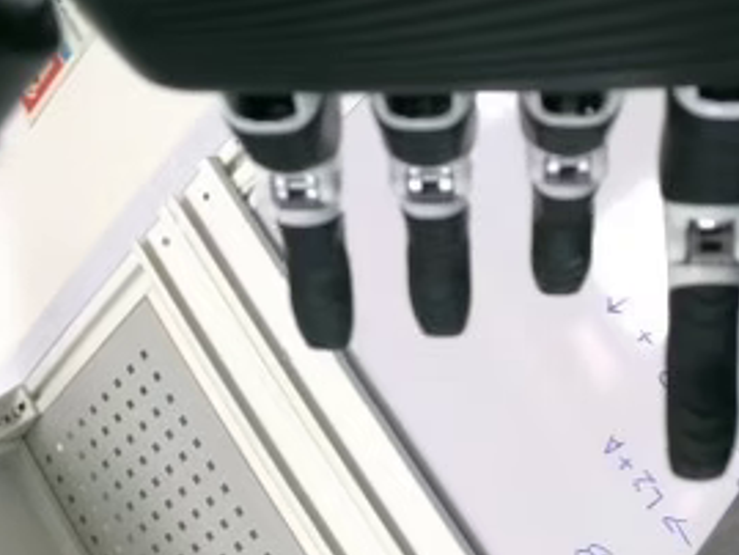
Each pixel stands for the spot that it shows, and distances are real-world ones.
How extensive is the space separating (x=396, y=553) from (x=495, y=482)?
0.113ft

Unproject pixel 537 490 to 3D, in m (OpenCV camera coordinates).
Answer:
(0.044, 0.057, 0.266)

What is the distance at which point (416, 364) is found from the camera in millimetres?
278

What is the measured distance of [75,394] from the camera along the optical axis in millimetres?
319

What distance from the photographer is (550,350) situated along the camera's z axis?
26.3cm

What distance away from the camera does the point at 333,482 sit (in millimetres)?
282

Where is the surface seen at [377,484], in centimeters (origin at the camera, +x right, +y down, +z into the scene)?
(0.2, 5.7, 27.7)

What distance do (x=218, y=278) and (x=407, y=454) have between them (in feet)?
0.24

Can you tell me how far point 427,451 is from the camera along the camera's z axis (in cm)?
27.7

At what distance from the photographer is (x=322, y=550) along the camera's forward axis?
0.28 metres

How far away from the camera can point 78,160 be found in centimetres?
32.1

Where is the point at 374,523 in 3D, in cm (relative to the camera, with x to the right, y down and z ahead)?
(0.1, 6.8, 27.8)

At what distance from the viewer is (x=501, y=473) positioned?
26.9 cm

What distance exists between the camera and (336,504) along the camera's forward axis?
282 millimetres

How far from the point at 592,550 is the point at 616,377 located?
0.05 meters
